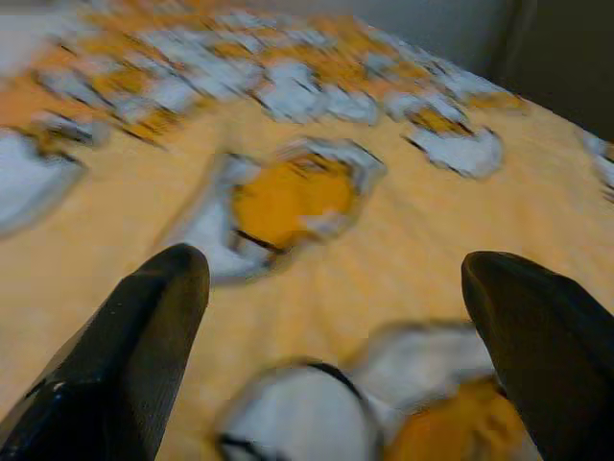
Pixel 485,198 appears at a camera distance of 393 millimetres.
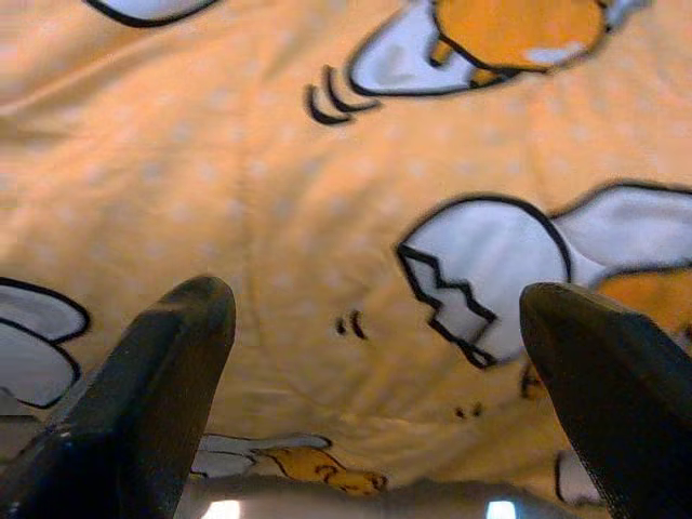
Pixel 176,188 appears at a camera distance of 234 millimetres.
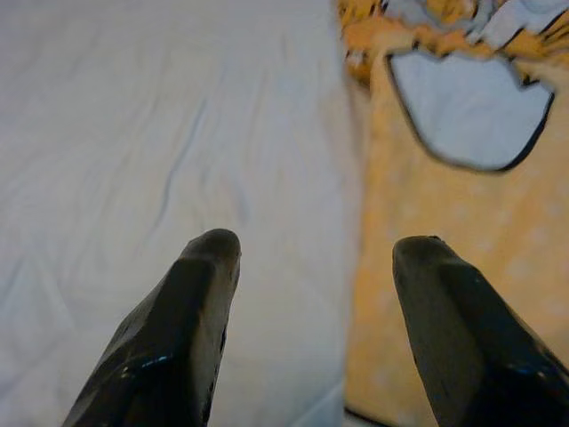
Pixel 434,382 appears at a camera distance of 76 millimetres.
